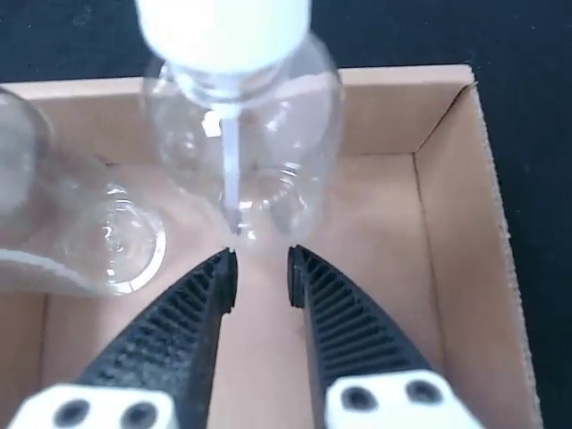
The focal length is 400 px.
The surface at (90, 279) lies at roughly 6.2 in from the camera.
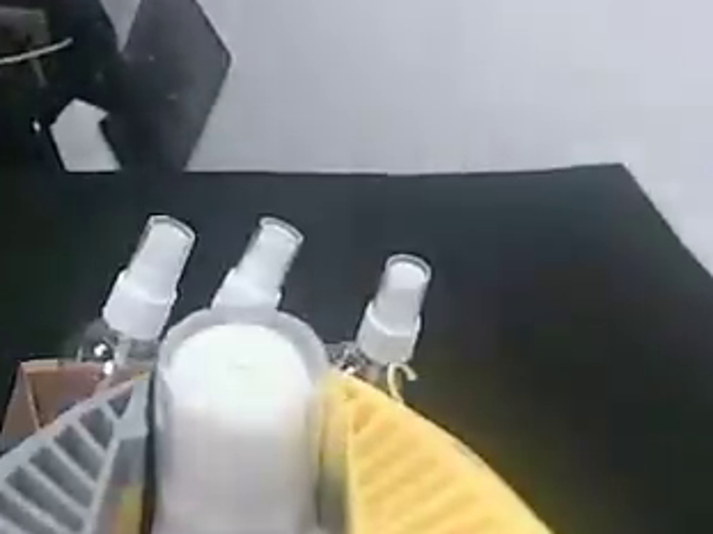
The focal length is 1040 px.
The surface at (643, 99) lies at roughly 33.9 in from the camera.
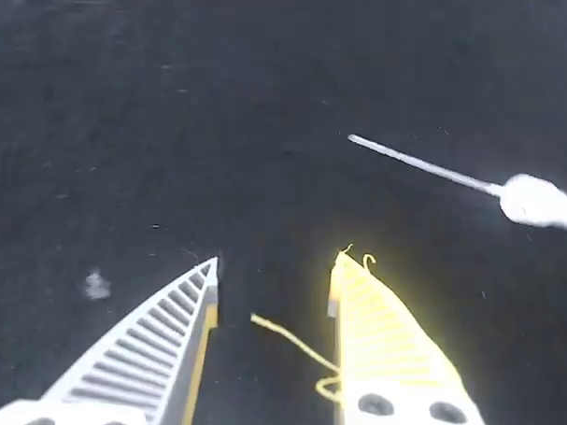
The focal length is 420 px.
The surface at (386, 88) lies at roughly 9.6 in from the camera.
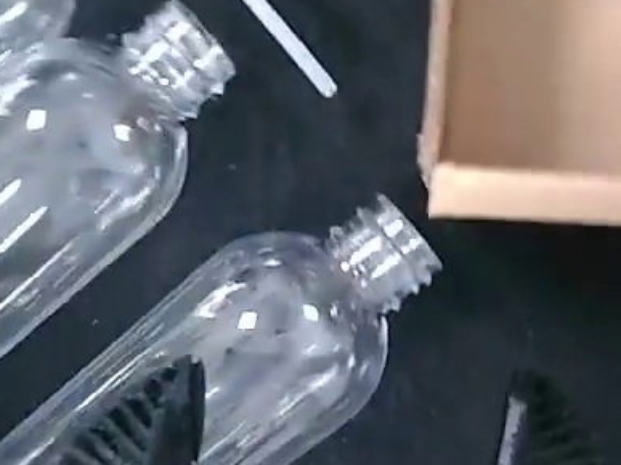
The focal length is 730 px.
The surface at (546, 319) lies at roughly 6.2 in from the camera.
